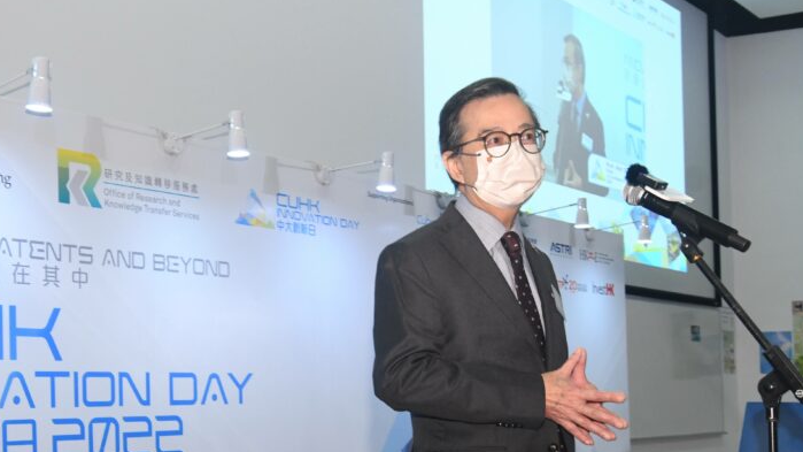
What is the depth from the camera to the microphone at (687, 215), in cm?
200.6
